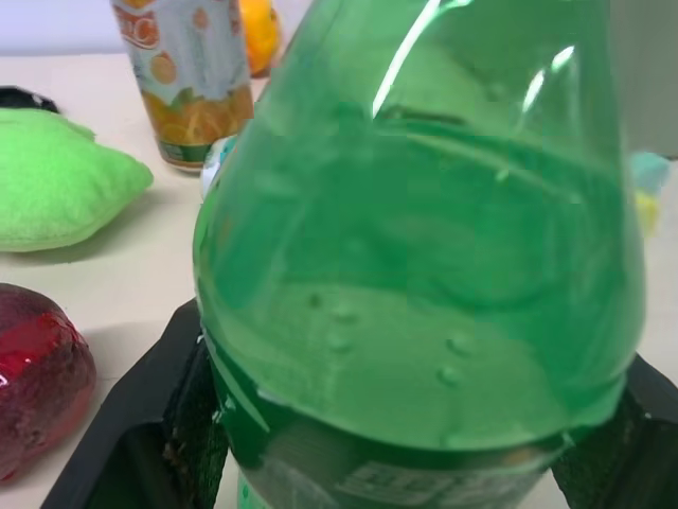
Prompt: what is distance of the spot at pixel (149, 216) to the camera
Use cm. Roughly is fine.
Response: 25 centimeters

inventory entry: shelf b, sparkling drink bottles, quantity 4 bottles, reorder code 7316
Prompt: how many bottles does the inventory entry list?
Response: it lists 4 bottles.

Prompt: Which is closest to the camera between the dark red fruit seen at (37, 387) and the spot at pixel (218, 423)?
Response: The spot at pixel (218, 423)

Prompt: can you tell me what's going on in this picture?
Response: a see-through green bottle with liquid in it is right up close between dark gripper fingers, with a can, a plush item and a shiny dark red round object on the pale surface around it.

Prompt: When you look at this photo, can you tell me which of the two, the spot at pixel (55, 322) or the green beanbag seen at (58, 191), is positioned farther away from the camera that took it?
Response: The green beanbag seen at (58, 191)

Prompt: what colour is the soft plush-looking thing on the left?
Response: bright lime green

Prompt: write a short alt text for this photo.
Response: close-up of a translucent bottle between a gripper's fingers above a light tabletop.

